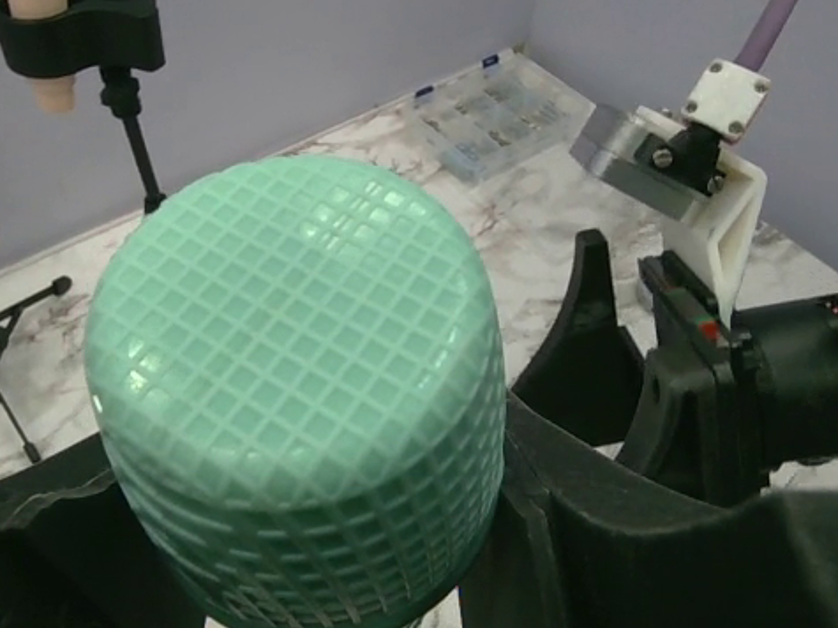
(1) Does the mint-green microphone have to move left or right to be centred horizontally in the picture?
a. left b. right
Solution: b
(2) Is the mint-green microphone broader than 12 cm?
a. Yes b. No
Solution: b
